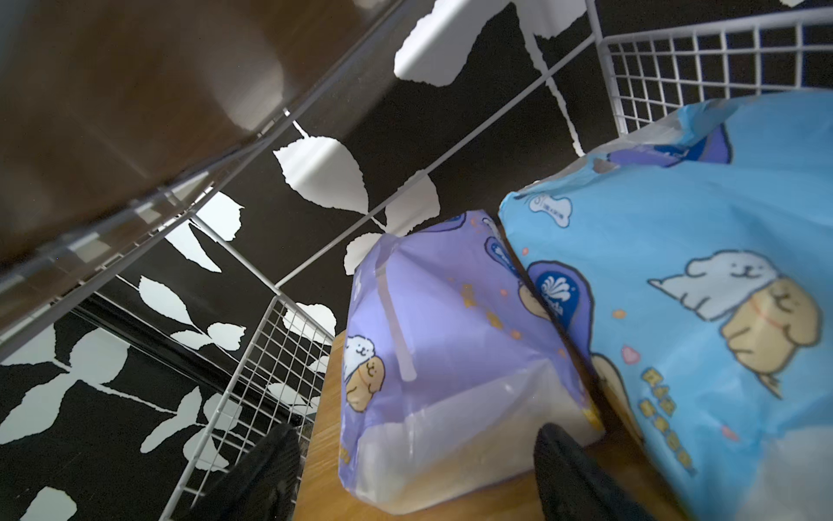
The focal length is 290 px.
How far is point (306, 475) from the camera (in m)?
0.20
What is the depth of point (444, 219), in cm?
32.9
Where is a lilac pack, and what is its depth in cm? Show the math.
Position in the image: (470, 341)
Endpoints: (342, 398), (548, 316)
Apparent size = sqrt((548 - 342)**2 + (398 - 316)**2) = 222 px
Physical size ~ 8.7 cm
Depth = focal length * physical size / apparent size = 290 * 8.7 / 222 = 11.4 cm
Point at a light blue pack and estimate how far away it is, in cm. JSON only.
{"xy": [672, 245], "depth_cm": 8.7}
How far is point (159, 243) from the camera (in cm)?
40.1
